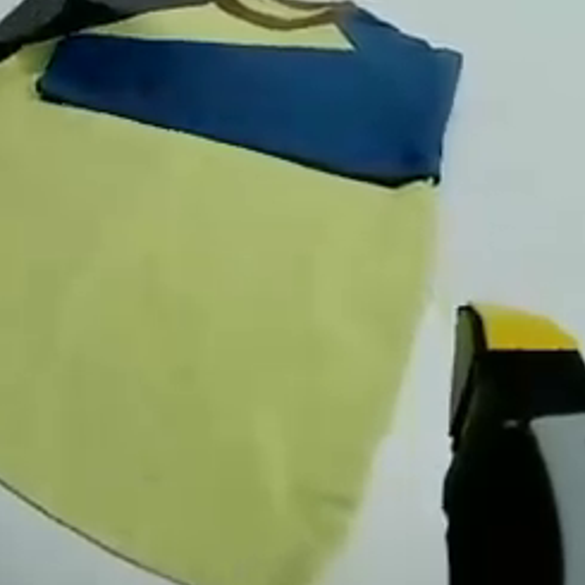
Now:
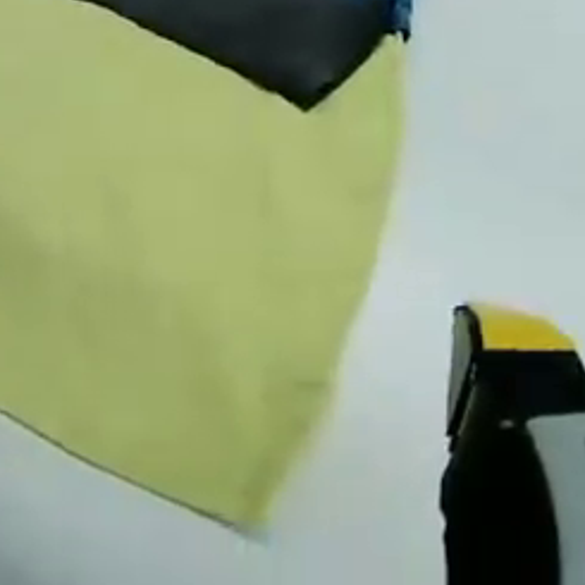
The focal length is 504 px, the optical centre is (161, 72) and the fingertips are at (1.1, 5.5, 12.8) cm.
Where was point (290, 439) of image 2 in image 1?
[318, 541]
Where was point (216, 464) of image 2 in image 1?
[246, 559]
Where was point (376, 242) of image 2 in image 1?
[403, 360]
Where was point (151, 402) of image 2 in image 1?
[189, 507]
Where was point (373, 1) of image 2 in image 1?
[406, 139]
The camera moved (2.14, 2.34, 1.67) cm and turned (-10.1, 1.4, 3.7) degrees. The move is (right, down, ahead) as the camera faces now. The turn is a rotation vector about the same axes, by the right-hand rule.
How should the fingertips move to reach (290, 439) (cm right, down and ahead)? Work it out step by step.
Match in image 1: (318, 541)
Lens distortion: too large to triangulate
Depth: about 13.5 cm
Right of the camera: about 4.4 cm
Down from the camera: about 12.6 cm
Offset = (right, down, depth) - fingertips = (4.4, 12.6, 13.5) - (1.1, 5.5, 12.8) = (3.3, 7.1, 0.7) cm
Between the fingers? no
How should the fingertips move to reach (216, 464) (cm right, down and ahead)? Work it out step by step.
Match in image 1: (246, 559)
Lens distortion: too large to triangulate
Depth: about 13.3 cm
Right of the camera: about 1.9 cm
Down from the camera: about 13.4 cm
Offset = (right, down, depth) - fingertips = (1.9, 13.4, 13.3) - (1.1, 5.5, 12.8) = (0.8, 7.9, 0.5) cm
Between the fingers? no
